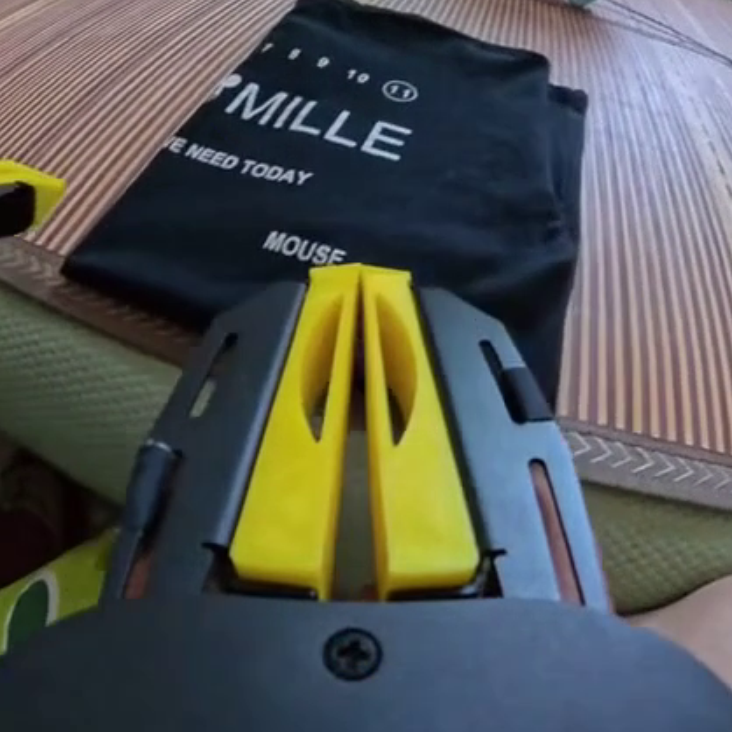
### In terms of distance to the camera, which is greater: the spot at [65, 151] or the spot at [612, 447]?
spot at [65, 151]

### what is distance between the spot at [41, 605] and the spot at [154, 27]
[cm]
63.0

### Of the spot at [133, 137] and the spot at [41, 605], which lies nearer to the camera?
spot at [41, 605]

### Which is closer to the camera if you compare the spot at [685, 154] and the spot at [46, 258]?
spot at [46, 258]

### Depth reading at the spot at [154, 27]? [cm]
47.3

### Can you measure the spot at [133, 137] to the spot at [46, 258]? [cm]
13.8

